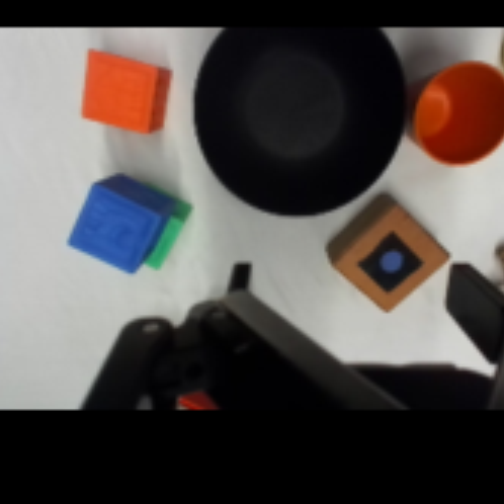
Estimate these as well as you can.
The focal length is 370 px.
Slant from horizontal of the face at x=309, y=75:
0°
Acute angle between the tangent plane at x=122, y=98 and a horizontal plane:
1°
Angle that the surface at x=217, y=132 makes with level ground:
64°
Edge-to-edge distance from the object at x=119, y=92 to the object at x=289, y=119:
3.0 cm
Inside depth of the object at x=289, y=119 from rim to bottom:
5.8 cm
